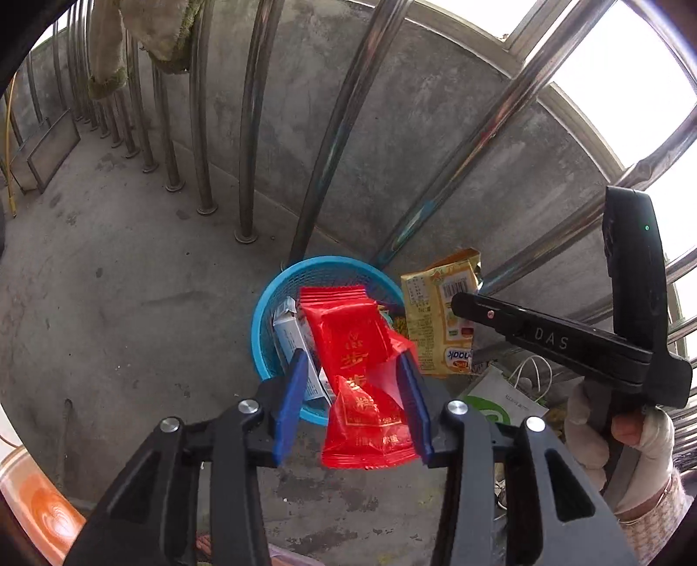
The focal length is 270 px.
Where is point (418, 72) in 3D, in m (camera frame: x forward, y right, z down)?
(0.292, 0.107, -0.333)

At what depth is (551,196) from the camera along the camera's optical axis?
12.99 inches

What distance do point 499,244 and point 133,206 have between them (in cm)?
95.8

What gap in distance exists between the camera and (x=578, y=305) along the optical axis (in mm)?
440

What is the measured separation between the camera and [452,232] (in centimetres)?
50.0

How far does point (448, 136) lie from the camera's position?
355 mm

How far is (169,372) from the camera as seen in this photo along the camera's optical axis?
1.547 feet

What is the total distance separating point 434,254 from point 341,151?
1.082ft

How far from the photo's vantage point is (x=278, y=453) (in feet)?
0.20

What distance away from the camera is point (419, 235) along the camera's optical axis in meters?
0.55

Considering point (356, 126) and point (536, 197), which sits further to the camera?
point (356, 126)

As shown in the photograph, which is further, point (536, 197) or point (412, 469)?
point (412, 469)

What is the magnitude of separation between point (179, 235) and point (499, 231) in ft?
2.47

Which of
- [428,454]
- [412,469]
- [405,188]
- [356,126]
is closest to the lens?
[428,454]

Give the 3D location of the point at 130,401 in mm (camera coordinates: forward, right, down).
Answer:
(401, -473, 237)

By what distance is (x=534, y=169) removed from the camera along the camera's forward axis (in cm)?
31.8

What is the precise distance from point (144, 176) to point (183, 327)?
0.55m
